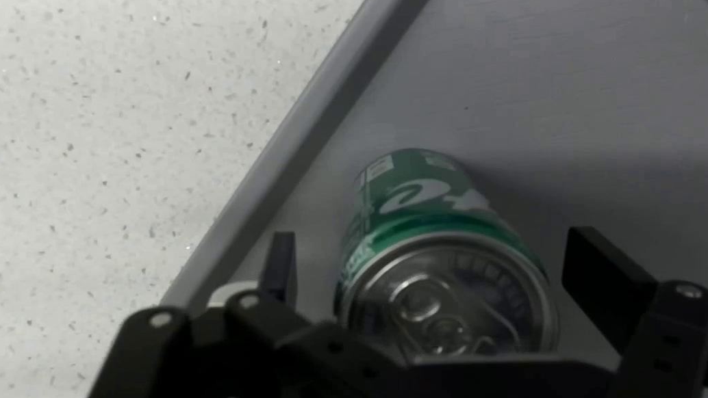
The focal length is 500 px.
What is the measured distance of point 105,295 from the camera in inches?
9.14

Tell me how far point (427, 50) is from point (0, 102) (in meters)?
0.182

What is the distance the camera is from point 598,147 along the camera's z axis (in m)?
0.211

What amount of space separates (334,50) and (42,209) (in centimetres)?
14.9

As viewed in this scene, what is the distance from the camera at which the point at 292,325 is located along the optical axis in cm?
10.6

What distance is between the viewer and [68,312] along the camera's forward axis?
23.5cm

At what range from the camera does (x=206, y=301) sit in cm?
22.5

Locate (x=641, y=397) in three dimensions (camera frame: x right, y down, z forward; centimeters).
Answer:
(4.5, 3.1, 8.0)

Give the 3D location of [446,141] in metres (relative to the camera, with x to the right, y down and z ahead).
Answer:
(0.038, -0.024, 0.211)

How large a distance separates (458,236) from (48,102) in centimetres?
18.3

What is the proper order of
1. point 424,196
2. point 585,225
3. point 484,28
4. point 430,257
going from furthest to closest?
1. point 585,225
2. point 484,28
3. point 424,196
4. point 430,257

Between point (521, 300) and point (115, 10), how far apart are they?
0.186 metres

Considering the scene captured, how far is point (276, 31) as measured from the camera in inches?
7.94

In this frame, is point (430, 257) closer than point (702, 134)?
Yes

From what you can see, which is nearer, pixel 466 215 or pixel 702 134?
pixel 466 215

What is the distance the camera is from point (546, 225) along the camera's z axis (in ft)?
0.722

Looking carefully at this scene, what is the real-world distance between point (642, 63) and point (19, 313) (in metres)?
0.297

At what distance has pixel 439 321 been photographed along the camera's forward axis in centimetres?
13.0

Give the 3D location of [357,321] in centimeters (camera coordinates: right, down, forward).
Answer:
(0.1, 3.2, 13.1)

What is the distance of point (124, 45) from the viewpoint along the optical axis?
20.3 centimetres

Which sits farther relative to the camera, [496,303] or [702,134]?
[702,134]

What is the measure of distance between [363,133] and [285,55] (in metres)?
0.045

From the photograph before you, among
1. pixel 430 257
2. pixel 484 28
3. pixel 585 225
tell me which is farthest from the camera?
pixel 585 225
